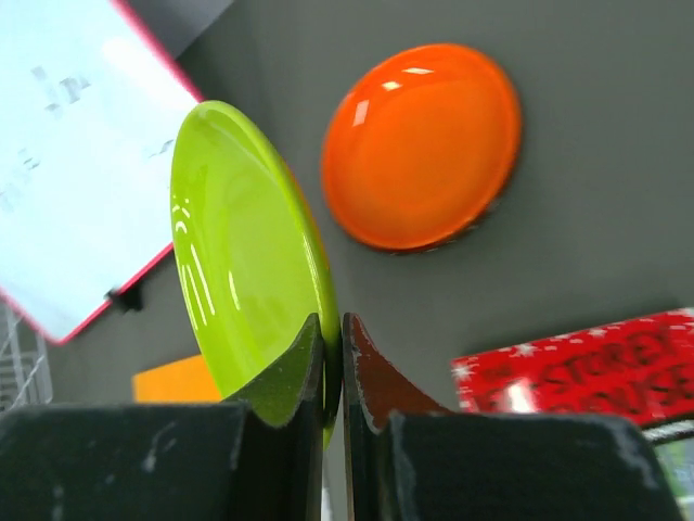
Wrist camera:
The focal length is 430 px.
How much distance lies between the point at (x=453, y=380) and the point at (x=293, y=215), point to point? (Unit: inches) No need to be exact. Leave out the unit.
8
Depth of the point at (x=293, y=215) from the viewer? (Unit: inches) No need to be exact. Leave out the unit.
5
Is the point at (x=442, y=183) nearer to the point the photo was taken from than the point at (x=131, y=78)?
Yep
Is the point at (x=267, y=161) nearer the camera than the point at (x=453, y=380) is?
Yep
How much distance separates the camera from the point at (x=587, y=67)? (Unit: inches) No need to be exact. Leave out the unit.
11
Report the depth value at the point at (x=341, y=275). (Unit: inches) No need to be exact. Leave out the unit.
14
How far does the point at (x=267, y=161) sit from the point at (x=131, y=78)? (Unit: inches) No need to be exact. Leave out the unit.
12
